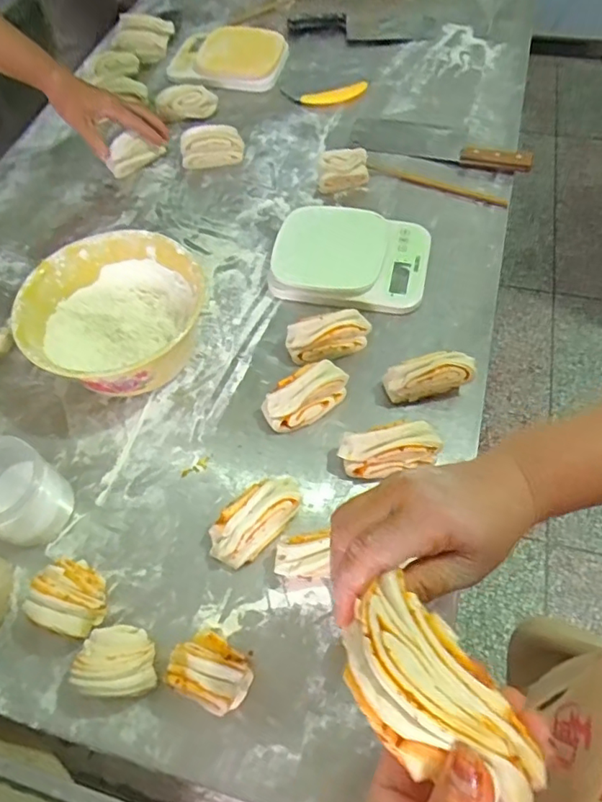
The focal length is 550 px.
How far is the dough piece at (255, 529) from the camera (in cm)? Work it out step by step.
Edges: (213, 558), (293, 480)
Real span ~ 10.9 cm
Span in pixels = sqrt((293 - 213)**2 + (558 - 480)**2) = 112 px
Distance = focal length * real span / span in pixels = 550 * 10.9 / 112 = 53.5 cm
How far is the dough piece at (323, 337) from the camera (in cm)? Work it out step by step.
Edges: (285, 346), (371, 326)
Real span ~ 10.3 cm
Span in pixels = sqrt((371 - 285)**2 + (346 - 326)**2) = 88 px
Distance = focal length * real span / span in pixels = 550 * 10.3 / 88 = 64.4 cm
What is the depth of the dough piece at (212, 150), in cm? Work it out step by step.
Edges: (179, 147), (244, 147)
Real span ~ 9.9 cm
Span in pixels = 244 - 179 = 65 px
Distance = focal length * real span / span in pixels = 550 * 9.9 / 65 = 83.8 cm
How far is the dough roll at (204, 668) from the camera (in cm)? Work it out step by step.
Edges: (174, 648), (246, 695)
Real span ~ 7.3 cm
Span in pixels = sqrt((246 - 174)**2 + (695 - 648)**2) = 86 px
Distance = focal length * real span / span in pixels = 550 * 7.3 / 86 = 46.7 cm
